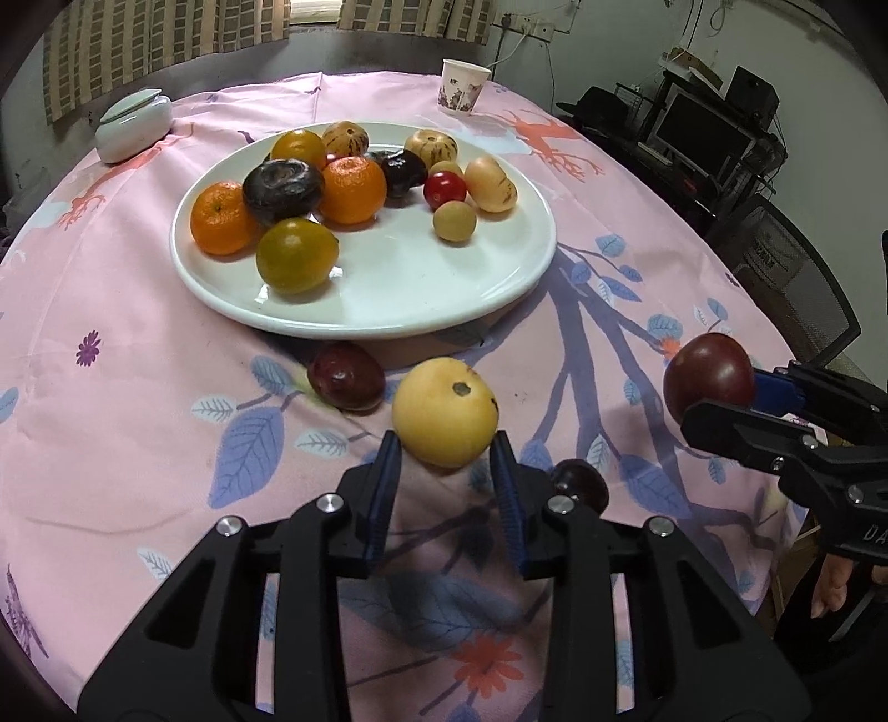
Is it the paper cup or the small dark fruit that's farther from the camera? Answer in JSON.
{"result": "paper cup"}
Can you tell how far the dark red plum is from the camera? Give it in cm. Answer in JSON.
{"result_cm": 12.9}
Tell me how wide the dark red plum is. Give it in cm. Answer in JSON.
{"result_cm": 3.3}
